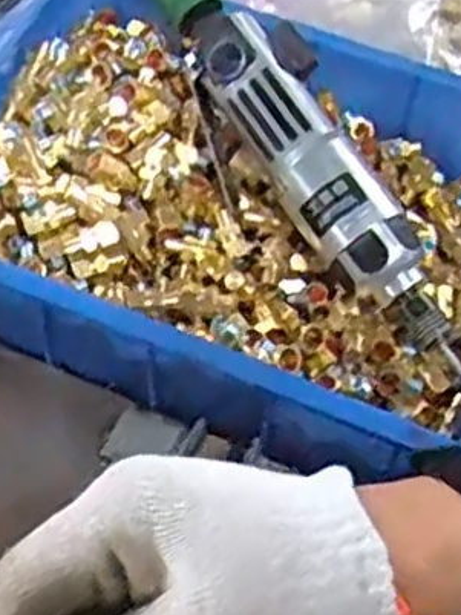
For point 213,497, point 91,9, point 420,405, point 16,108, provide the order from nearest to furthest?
1. point 213,497
2. point 420,405
3. point 16,108
4. point 91,9

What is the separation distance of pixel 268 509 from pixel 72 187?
0.204m

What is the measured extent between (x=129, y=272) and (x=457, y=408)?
160 mm

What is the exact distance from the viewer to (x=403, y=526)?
292 mm

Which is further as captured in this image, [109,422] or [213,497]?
[109,422]

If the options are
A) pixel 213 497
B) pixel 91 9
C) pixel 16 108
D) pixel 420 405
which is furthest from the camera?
pixel 91 9

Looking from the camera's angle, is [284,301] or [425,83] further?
[425,83]

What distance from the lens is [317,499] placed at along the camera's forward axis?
11.41 inches

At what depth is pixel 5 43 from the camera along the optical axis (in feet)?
1.538

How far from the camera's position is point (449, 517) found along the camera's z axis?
11.54 inches

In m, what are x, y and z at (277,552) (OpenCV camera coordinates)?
(0.014, 0.074, 0.275)

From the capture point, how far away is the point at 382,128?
49.6 cm

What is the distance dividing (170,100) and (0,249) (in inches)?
4.62

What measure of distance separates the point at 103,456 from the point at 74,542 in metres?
0.143

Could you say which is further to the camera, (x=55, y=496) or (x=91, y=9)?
(x=91, y=9)

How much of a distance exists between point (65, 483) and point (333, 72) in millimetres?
245

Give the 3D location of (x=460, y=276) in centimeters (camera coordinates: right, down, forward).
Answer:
(11.0, -1.4, 45.5)

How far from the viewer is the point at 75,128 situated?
440 mm

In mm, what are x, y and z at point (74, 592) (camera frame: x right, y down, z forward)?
(-47, 86, 273)

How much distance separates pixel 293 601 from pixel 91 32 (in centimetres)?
34.7

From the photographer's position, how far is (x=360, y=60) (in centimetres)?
47.6

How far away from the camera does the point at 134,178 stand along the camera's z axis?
437mm

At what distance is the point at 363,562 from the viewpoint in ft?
0.913
